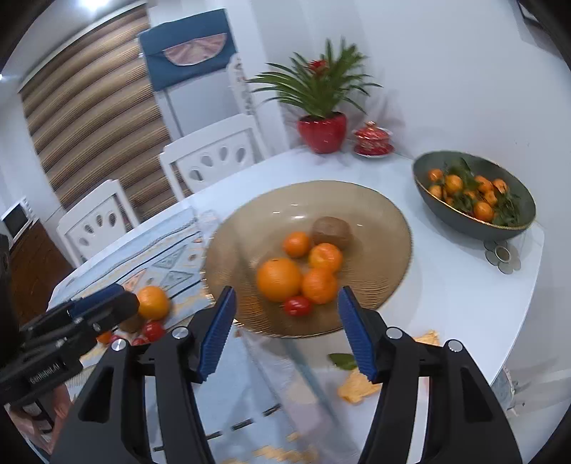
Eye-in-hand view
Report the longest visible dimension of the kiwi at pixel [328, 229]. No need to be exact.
I'd put the kiwi at pixel [328, 229] at 6 centimetres.
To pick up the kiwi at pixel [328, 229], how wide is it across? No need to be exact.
Around 4 centimetres, I'd say.
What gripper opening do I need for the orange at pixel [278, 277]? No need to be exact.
About 6 centimetres across.
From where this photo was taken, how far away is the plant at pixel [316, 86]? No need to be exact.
Depth: 48 centimetres.
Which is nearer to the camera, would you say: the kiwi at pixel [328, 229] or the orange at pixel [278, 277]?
The orange is closer to the camera.
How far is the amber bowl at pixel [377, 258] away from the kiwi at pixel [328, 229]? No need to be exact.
Looks like 8 centimetres.
